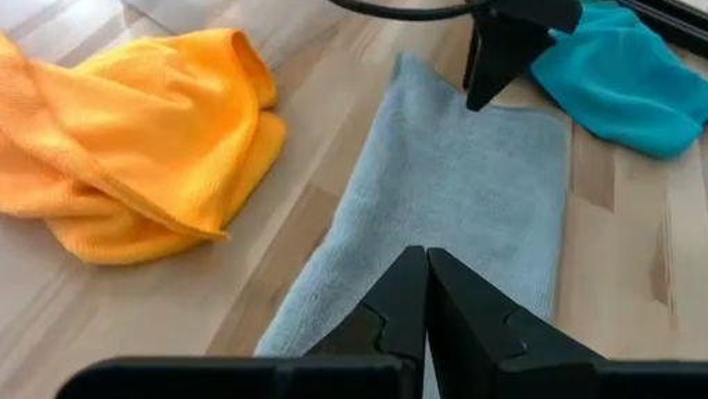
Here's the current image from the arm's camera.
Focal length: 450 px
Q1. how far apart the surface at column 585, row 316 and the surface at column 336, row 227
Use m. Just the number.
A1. 0.173

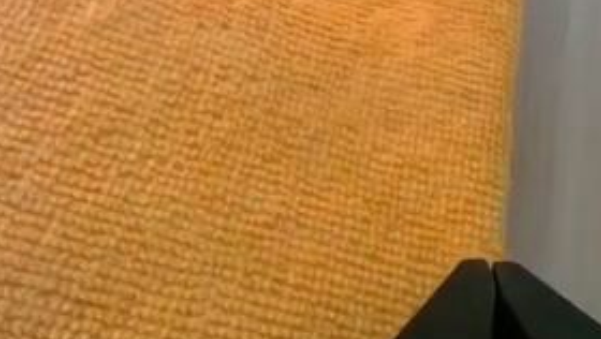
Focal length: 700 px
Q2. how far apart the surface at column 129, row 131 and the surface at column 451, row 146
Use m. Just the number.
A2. 0.055

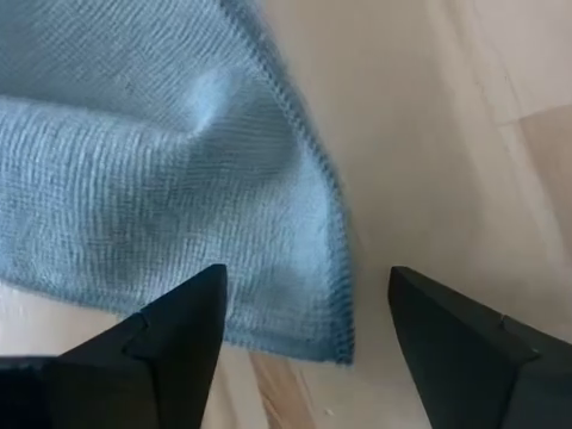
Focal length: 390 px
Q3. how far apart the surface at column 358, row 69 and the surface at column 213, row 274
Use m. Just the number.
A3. 0.076

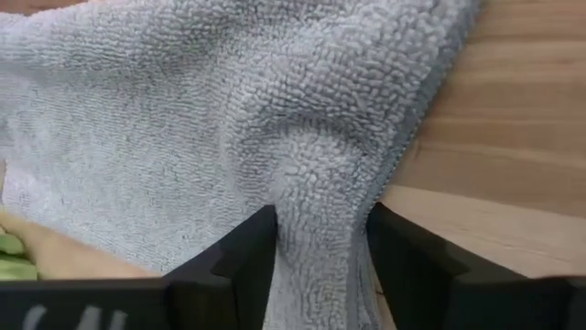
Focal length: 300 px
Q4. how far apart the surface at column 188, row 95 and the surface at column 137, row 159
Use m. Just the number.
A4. 0.043

